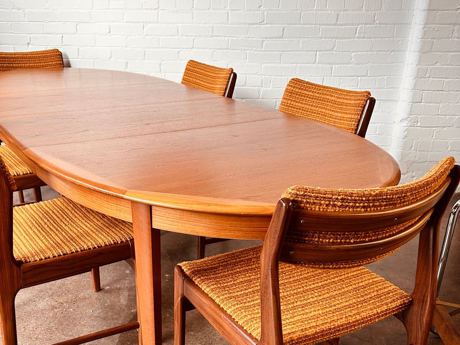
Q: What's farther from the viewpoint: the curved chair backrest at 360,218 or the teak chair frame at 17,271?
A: teak chair frame
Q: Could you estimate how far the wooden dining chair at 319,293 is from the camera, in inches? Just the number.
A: 85.8
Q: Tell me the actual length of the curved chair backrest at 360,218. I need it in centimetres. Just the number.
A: 42.2
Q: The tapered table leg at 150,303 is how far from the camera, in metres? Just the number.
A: 2.235
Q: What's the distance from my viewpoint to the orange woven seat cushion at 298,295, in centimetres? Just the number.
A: 216.5
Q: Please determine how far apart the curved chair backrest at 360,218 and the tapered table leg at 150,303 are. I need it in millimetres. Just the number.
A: 701
